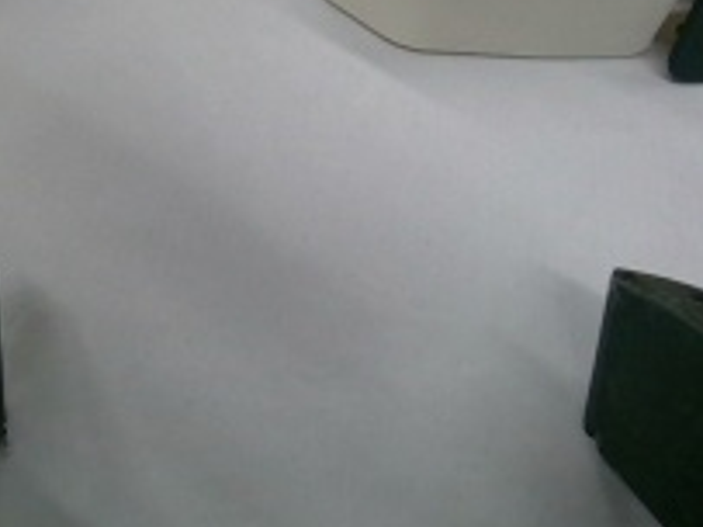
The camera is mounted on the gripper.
From this vantage point, how far off is the point at (483, 19)? Roughly is fine. Reply in plain English. -> 5 inches or so.
What's the spatial distance between the point at (67, 22) and the point at (136, 306)? Roughly is fine. Reply in plain English. -> Approximately 2 inches.
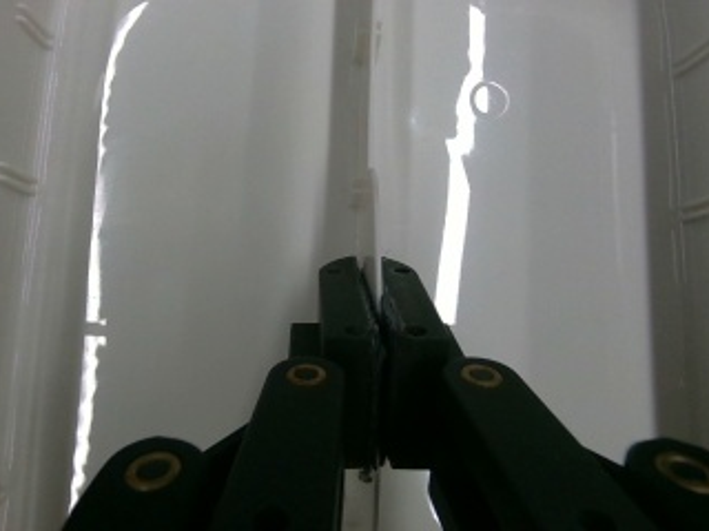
From this vantage point, how far off is the point at (473, 87)? Roughly is fine. Reply in plain English. -> 6 inches or so.
What's the spatial distance between the point at (204, 118) and the point at (209, 251)? Roughly is fine. Reply in plain English. -> Approximately 2 inches.
